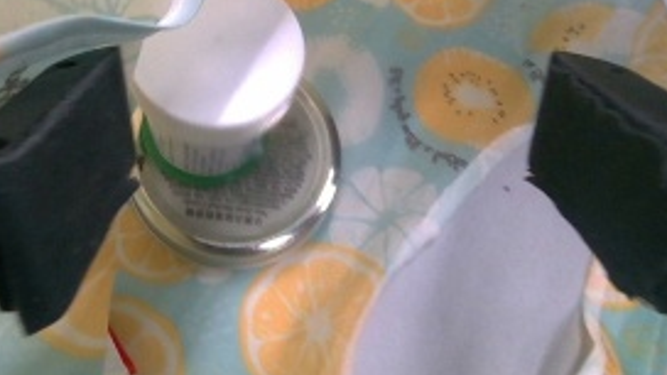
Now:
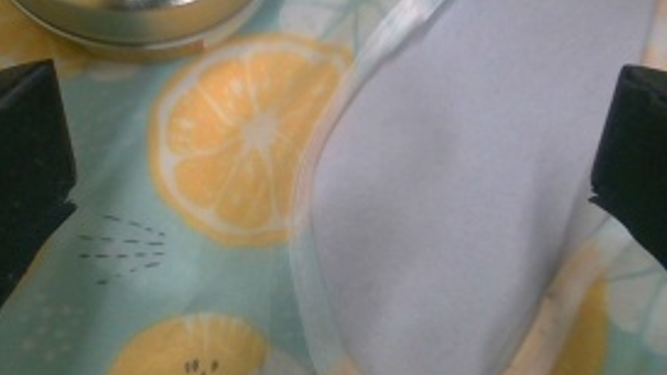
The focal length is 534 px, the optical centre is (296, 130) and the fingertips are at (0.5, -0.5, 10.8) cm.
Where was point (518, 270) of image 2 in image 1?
out of view
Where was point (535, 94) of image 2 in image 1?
[513, 286]
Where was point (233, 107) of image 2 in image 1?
[298, 302]
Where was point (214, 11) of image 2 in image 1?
[289, 241]
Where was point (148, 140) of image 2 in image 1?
[240, 329]
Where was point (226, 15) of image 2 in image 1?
[297, 240]
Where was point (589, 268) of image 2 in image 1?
out of view
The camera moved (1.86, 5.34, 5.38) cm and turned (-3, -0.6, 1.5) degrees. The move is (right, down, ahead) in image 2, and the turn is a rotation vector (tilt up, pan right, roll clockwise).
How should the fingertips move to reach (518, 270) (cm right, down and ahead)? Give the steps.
In image 1: out of view, so can't triangulate
Depth ≈ 12.2 cm
Right of the camera = (x - centre x) × depth / focal length = (518 - 296) × 12.2 / 534 = 5.1 cm
Down from the camera = (y - centre y) × depth / focal length = (270 - 130) × 12.2 / 534 = 3.2 cm
Offset = (right, down, depth) - fingertips = (5.1, 3.2, 12.2) - (0.5, -0.5, 10.8) = (4.6, 3.7, 1.4) cm
Would the fingertips close on that exact spot? no
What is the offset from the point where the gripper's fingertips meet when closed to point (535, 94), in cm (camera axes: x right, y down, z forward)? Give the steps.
In image 1: (513, 286)
Lens distortion: small
With the camera's turn undone = (513, 286) rotated by (3, 0.6, -1.5) degrees = (520, 251)
Shift in y = 251 - 94 = 157 px
Pixels from centre = 251 - 130 = 121 px
Depth = (focal length × move down - pixels from centre × move ahead) / shift = (534 × 5.34 - 121 × 5.38) / 157 = (2851.56 - 650.98) / 157 = 2200.58 / 157 = 14.0 cm
Right of the camera = (x - centre x) × depth / focal length = (535 - 296) × 14.0 / 534 = 6.3 cm
Down from the camera = (y - centre y) × depth / focal length = (94 - 130) × 14.0 / 534 = -0.9 cm
Offset = (right, down, depth) - fingertips = (6.3, -0.9, 14.0) - (0.5, -0.5, 10.8) = (5.8, -0.4, 3.2) cm
Would the fingertips close on that exact spot? no
